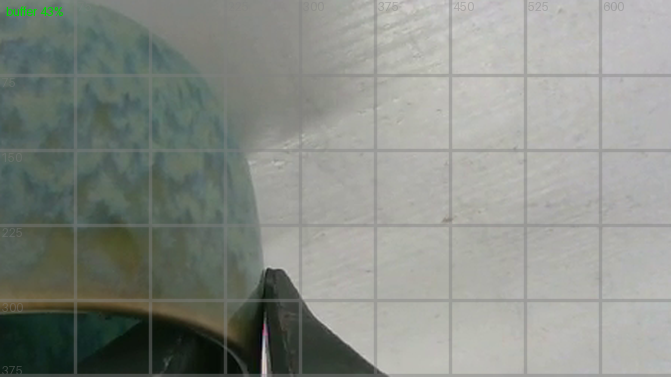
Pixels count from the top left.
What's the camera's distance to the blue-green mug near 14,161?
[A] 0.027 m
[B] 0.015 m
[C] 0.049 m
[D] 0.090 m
D
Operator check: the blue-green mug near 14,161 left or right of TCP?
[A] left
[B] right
A
